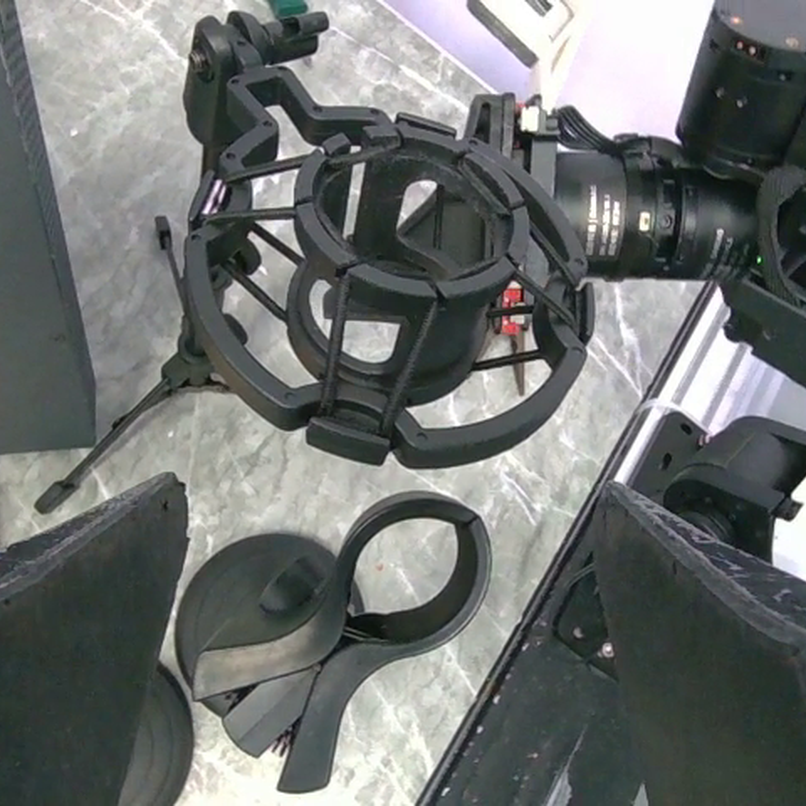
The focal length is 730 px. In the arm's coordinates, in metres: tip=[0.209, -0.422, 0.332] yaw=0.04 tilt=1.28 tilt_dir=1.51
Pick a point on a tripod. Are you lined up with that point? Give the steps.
Tripod: at (187, 373)
Where the gripper would land if lowered straight down: (245, 617)
Gap right in the image ≈ -0.050 m
Gap up in the image ≈ 0.137 m
Image right, in the arm's axes = (cos(yaw), sin(yaw)) = (cos(0.04), sin(0.04)) = (0.999, 0.040)
Image up, in the arm's axes = (-sin(yaw), cos(yaw)) = (-0.040, 0.999)
Move = gap right × image right + gap up × image up = -0.050 × (0.999, 0.040) + 0.137 × (-0.040, 0.999) = (-0.055, 0.135) m
Goal = tip + move = (0.209, -0.422) + (-0.055, 0.135) = (0.154, -0.287) m
Distance to move = √((-0.055)² + 0.135²) = 0.146 m
Lined up (within 0.02 m)? 0.146 ≥ 0.02, so no
